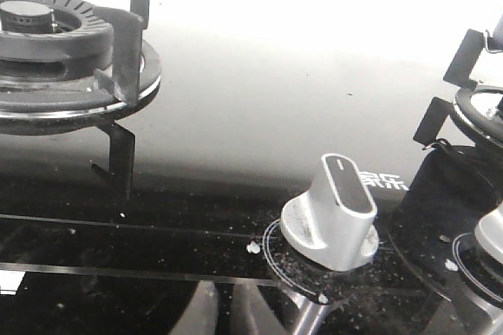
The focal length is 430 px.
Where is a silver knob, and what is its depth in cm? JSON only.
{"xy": [326, 221], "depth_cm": 17.2}
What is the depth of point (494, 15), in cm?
57.7
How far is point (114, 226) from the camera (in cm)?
18.6
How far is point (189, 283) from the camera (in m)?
0.17
